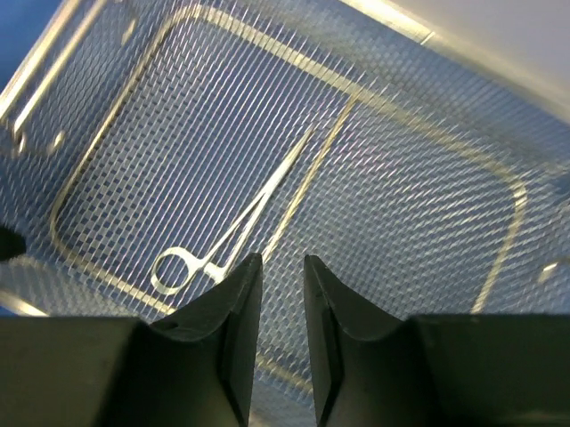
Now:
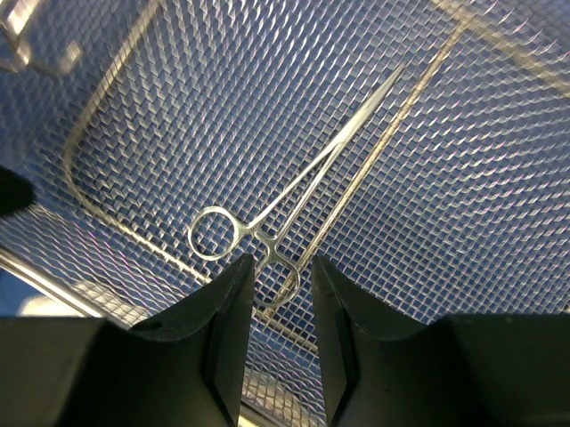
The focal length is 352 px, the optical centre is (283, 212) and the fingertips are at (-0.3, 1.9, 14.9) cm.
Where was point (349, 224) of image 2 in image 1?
[282, 256]
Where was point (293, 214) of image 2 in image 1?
[235, 251]
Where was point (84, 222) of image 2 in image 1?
[62, 272]
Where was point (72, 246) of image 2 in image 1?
[54, 289]
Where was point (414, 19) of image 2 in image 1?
[316, 95]
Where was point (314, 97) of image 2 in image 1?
[246, 157]
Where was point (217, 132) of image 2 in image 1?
[170, 191]
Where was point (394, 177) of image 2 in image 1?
[313, 214]
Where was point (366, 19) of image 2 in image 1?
[281, 97]
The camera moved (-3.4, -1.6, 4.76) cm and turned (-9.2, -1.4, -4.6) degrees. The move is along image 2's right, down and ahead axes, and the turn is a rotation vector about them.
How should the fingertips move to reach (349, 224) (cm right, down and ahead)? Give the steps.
Match in image 1: (282, 256)
Lens distortion: small
Corrected for the turn = (282, 256) rotated by (9.2, 1.4, 4.6) degrees = (289, 199)
Disparity in x = 289 - 349 = -60 px
Pixels from centre = 289 - 283 = 6 px
Depth = (focal length × move right - pixels from centre × move ahead) / disparity = (352 × (-3.4) - 6 × 4.76) / (-60) = (-1196.8 - 28.56) / (-60) = -1225.36 / (-60) = 20.4 cm
Right of the camera = (x - centre x) × depth / focal length = (349 - 283) × 20.4 / 352 = 3.8 cm
Down from the camera = (y - centre y) × depth / focal length = (224 - 212) × 20.4 / 352 = 0.7 cm
Offset = (right, down, depth) - fingertips = (3.8, 0.7, 20.4) - (-0.3, 1.9, 14.9) = (4.1, -1.2, 5.5) cm
Would the fingertips close on that exact spot? no
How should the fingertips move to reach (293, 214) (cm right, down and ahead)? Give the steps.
Match in image 1: (235, 251)
Lens distortion: small
Corrected for the turn = (235, 251) rotated by (9.2, 1.4, 4.6) degrees = (243, 191)
Disparity in x = 243 - 293 = -50 px
Pixels from centre = 243 - 283 = -40 px
Depth = (focal length × move right - pixels from centre × move ahead) / disparity = (352 × (-3.4) - (-40) × 4.76) / (-50) = (-1196.8 - (-190.4)) / (-50) = -1006.4 / (-50) = 20.1 cm
Right of the camera = (x - centre x) × depth / focal length = (293 - 283) × 20.1 / 352 = 0.6 cm
Down from the camera = (y - centre y) × depth / focal length = (214 - 212) × 20.1 / 352 = 0.1 cm
Offset = (right, down, depth) - fingertips = (0.6, 0.1, 20.1) - (-0.3, 1.9, 14.9) = (0.9, -1.8, 5.2) cm
Would the fingertips close on that exact spot? no
